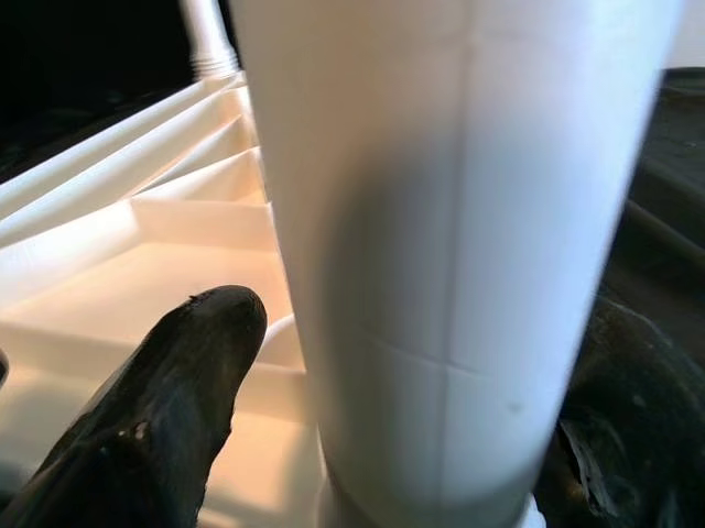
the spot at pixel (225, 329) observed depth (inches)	3.1
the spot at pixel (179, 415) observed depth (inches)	2.4
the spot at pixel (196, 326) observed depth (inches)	2.9
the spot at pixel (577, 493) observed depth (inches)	2.5
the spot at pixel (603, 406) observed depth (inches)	2.5
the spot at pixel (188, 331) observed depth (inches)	2.8
